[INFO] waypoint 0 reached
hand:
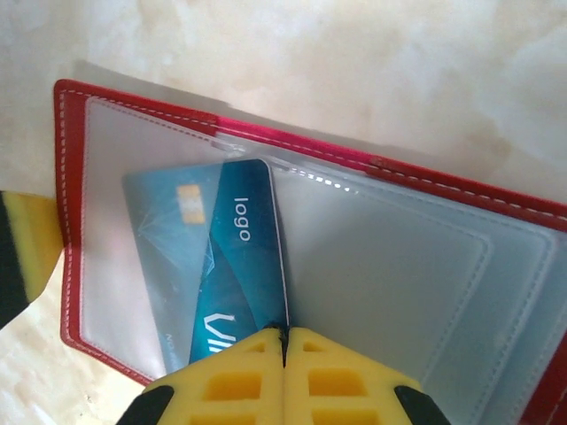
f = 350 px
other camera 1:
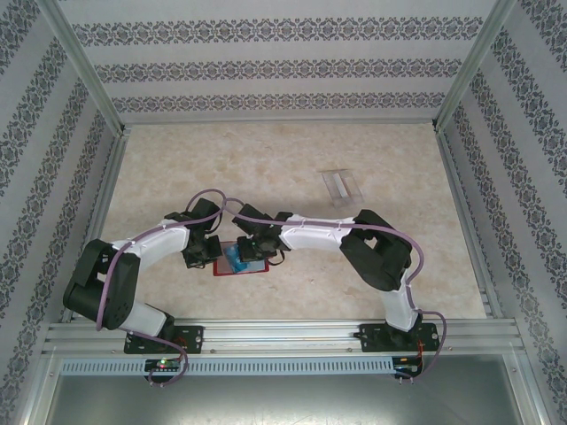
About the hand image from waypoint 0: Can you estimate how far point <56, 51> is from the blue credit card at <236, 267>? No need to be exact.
Approximately 99 millimeters
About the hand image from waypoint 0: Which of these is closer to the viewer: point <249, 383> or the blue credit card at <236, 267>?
Point <249, 383>
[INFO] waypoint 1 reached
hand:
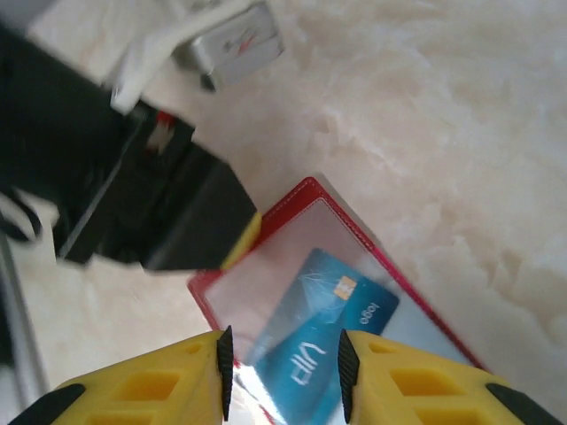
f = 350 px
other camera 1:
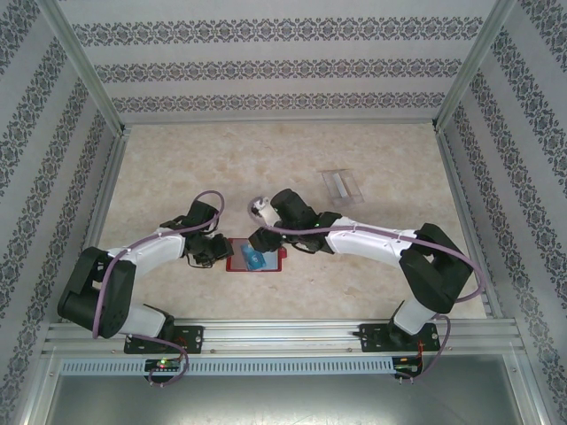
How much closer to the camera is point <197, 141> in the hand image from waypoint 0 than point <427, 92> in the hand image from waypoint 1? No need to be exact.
110 millimeters
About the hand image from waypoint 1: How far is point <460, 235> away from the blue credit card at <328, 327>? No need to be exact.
Approximately 85 millimeters
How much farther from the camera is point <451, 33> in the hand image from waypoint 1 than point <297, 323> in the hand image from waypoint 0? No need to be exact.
117 millimeters
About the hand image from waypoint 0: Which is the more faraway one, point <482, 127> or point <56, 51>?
Point <56, 51>
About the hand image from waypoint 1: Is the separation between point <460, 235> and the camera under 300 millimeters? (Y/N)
Y
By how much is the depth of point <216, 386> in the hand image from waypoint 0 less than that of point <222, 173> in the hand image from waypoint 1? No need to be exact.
84 millimeters
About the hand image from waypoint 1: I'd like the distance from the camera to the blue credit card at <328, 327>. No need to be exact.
Approximately 181 millimeters
